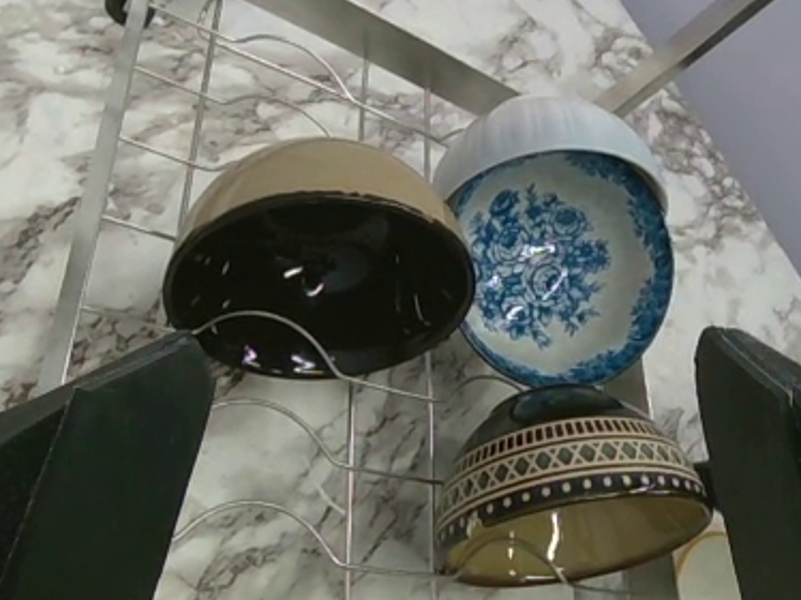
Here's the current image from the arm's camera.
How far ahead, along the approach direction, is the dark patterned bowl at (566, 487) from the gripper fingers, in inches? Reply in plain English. Only counting the approach direction, the dark patterned bowl at (566, 487) is forward of the fingertip plane by 1.8 in.
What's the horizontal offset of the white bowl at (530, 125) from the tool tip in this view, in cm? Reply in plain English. The left/right displacement of the white bowl at (530, 125) relative to the tool tip is 2.6 cm to the right.
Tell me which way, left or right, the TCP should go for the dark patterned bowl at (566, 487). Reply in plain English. With the gripper as reference, the dark patterned bowl at (566, 487) sits to the right.
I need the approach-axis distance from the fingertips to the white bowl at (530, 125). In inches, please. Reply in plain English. The gripper's remaining advance to be level with the white bowl at (530, 125) is 7.7 in.
